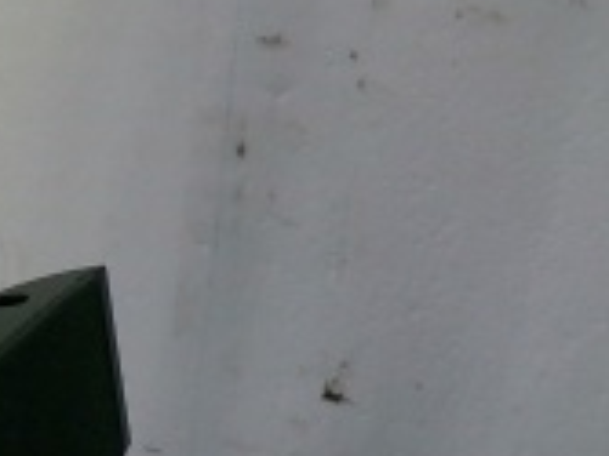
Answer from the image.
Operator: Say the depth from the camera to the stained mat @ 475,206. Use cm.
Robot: The camera is 22.3 centimetres from the stained mat @ 475,206.
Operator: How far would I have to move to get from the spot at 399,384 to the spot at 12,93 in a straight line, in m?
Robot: I'd say 0.140 metres.
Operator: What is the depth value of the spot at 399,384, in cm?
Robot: Approximately 23.0 centimetres.
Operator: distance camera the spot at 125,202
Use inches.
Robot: That's 9.5 inches.
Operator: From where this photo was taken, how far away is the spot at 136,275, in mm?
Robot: I'd estimate 242 millimetres.
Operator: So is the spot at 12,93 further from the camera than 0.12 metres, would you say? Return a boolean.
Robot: true
